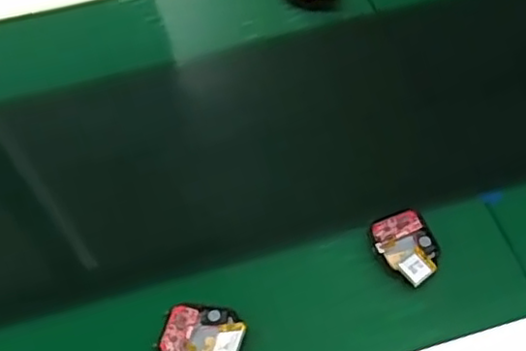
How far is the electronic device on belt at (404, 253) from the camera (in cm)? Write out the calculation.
Edges: (381, 218), (421, 285)
Real span ≈ 4.9 cm
Span in the image = √((421 - 381)² + (285 - 218)²) = 78 px
Focal length ≈ 670 px
Depth = focal length · real span / span in the image = 670 · 4.9 / 78 = 42.1 cm
